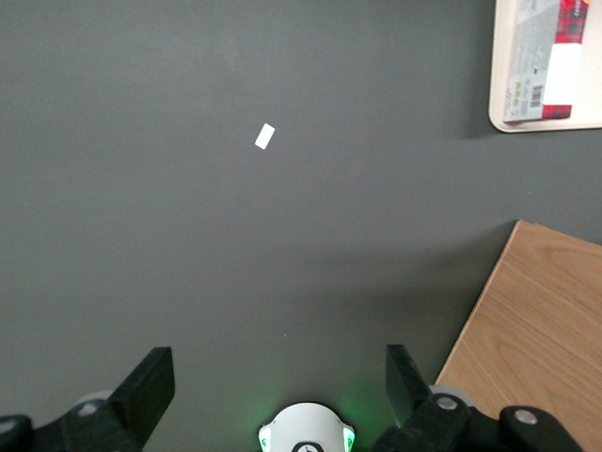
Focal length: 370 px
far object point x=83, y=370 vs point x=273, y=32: Point x=83, y=370
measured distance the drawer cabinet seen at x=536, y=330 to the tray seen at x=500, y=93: 36 centimetres
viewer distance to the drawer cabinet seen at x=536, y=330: 49 centimetres
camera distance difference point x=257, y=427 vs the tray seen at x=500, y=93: 16 centimetres
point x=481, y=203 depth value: 61 centimetres
